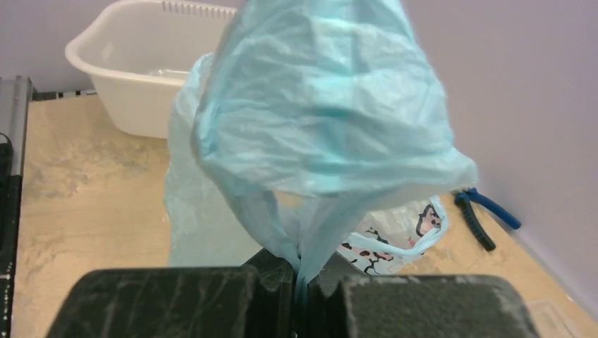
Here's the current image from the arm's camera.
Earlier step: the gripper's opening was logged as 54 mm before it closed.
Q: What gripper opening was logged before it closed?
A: The gripper's opening was logged as 54 mm.
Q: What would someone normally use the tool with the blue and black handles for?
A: Gripping or cutting things
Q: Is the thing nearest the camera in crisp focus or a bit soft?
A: A bit soft
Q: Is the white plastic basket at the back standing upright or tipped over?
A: Standing upright
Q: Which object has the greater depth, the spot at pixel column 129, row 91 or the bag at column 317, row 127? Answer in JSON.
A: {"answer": "spot at pixel column 129, row 91"}
